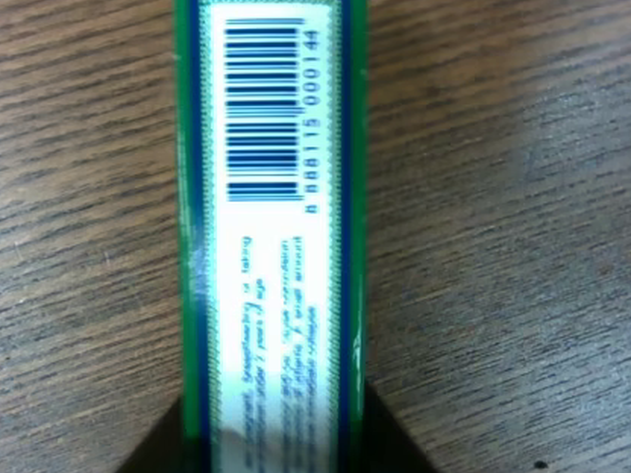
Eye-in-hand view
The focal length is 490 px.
* **true distance pixel (578,276) to pixel (263,147):** 0.085 metres.
* **lens-to-pixel (431,94) distance:** 0.104 metres.
* **closest between pixel (417,216) and pixel (322,261):** Pixel (322,261).
* **pixel (578,276) vs pixel (263,147) closest:** Pixel (263,147).
* **pixel (495,164) depth:** 0.108 metres.
* **pixel (621,352) depth (from camera):** 0.118 metres.
